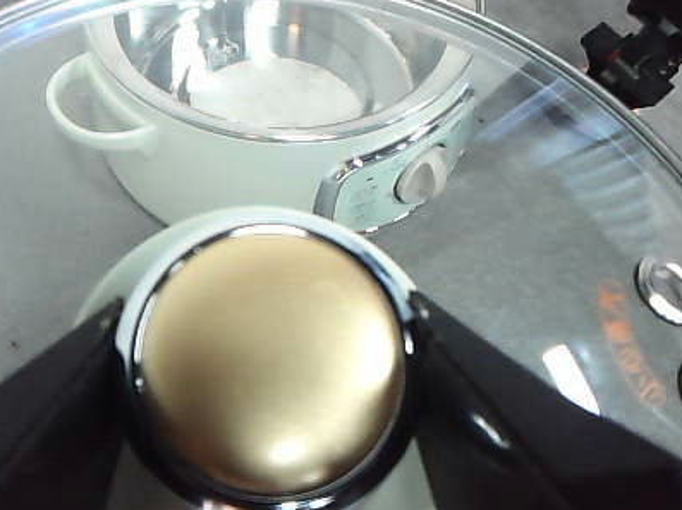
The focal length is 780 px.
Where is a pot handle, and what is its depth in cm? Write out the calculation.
Pixel: (79, 67)
Edge pixels: (71, 139), (116, 98)
Span in the image = √((116 - 71)² + (139 - 98)²) = 61 px
Physical span ≈ 3.3 cm
Distance = focal length × physical span / span in the image = 780 × 3.3 / 61 = 42.2 cm
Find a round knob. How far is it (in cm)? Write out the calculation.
Pixel: (272, 354)
Edge pixels: (141, 364), (404, 364)
Span in the image = 404 - 141 = 263 px
Physical span ≈ 3.6 cm
Distance = focal length × physical span / span in the image = 780 × 3.6 / 263 = 10.7 cm
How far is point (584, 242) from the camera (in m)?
0.51
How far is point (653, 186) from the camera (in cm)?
18.6
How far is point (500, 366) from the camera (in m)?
0.10
